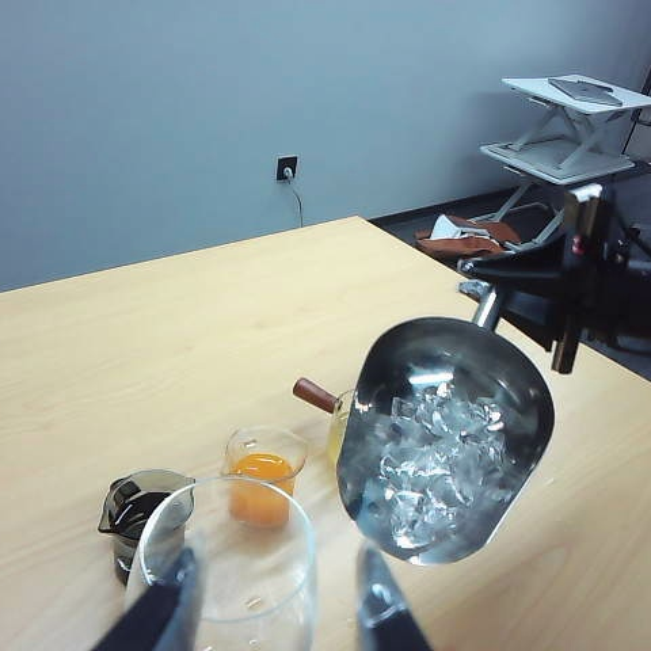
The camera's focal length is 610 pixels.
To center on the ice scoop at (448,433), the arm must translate right.
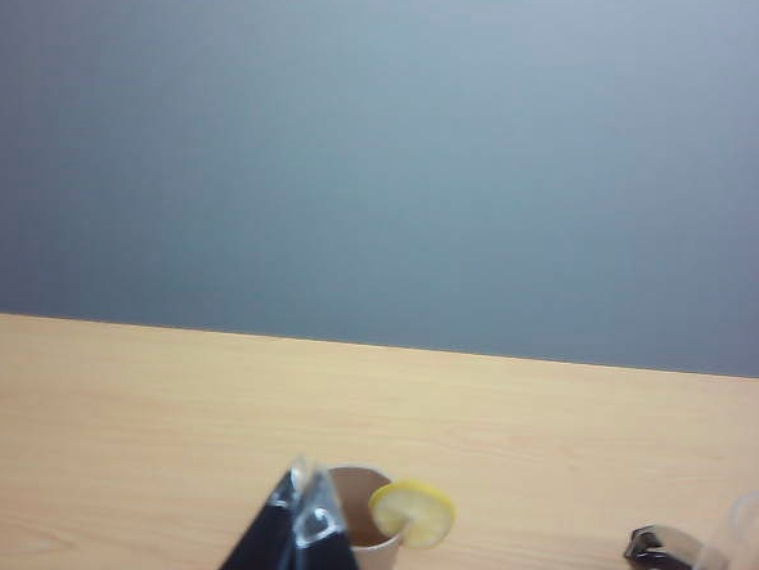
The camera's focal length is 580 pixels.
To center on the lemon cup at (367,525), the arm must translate right.
